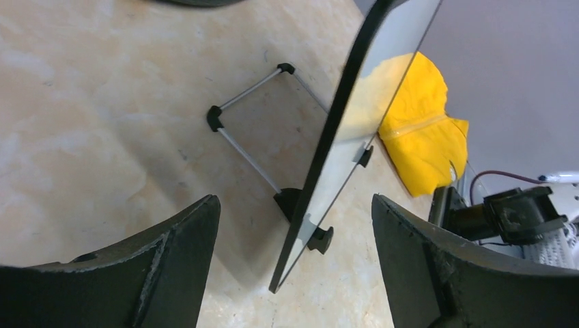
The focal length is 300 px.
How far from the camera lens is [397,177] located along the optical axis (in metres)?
0.49

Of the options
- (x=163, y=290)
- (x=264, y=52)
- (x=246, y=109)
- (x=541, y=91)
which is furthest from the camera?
(x=541, y=91)

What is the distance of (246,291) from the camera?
0.23 metres

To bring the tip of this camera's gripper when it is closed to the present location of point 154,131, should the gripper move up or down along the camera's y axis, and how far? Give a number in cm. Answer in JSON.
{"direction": "up", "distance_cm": 4.5}

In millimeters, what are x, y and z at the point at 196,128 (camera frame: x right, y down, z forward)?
(-86, -32, 259)

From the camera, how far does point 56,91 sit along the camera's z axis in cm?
19.5

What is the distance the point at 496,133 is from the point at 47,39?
84.8 centimetres

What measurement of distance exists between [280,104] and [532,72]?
615 mm

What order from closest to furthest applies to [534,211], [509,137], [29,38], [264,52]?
1. [29,38]
2. [264,52]
3. [534,211]
4. [509,137]

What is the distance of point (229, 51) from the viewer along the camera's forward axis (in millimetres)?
324

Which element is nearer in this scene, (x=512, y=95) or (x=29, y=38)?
(x=29, y=38)

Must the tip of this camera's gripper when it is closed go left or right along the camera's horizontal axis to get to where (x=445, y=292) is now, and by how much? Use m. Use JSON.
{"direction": "right", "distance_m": 0.039}

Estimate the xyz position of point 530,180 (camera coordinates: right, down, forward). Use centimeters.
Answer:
(59.4, 4.0, 73.4)

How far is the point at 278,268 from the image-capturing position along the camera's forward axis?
192mm

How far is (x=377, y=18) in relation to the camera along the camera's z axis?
9.6 cm

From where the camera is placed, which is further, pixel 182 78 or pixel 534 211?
pixel 534 211

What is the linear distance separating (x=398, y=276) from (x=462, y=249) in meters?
0.04

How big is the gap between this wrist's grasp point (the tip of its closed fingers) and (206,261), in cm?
5.0

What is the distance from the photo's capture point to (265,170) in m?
0.29

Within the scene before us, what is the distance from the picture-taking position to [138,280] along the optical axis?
7.2 centimetres

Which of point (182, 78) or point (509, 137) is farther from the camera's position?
point (509, 137)

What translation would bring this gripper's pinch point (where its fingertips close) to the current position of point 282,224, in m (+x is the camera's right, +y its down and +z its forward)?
(-0.012, 0.039, 0.136)

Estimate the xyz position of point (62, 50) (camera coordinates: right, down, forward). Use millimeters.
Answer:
(-165, -81, 207)

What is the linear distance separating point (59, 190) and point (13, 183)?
2.1 cm

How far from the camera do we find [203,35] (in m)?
0.31

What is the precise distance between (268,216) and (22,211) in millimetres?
173

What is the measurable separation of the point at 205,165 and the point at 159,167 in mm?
39
